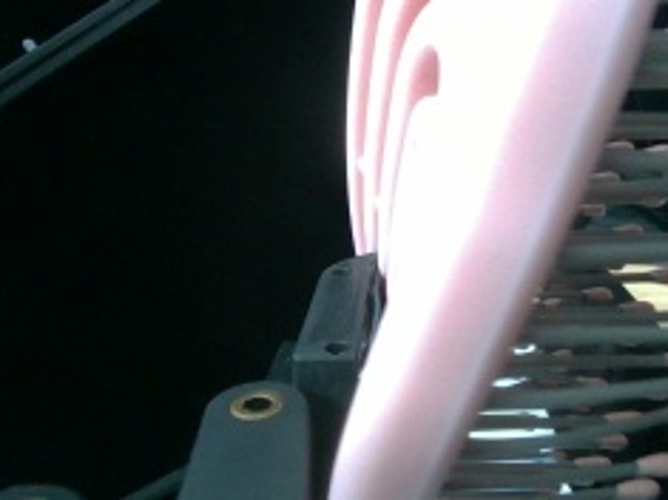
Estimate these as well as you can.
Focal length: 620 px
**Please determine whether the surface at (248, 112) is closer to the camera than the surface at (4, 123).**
no

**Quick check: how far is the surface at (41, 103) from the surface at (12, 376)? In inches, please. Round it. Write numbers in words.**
sixteen inches

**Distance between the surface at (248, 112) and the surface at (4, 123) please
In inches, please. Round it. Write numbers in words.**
fourteen inches

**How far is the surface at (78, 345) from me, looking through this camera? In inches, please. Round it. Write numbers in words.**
thirty-nine inches

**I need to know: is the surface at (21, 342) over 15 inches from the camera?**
yes

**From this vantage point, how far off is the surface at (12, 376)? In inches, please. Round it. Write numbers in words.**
thirty-eight inches

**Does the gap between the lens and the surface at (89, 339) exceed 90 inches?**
no

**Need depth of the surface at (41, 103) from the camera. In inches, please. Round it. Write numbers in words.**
thirty-seven inches

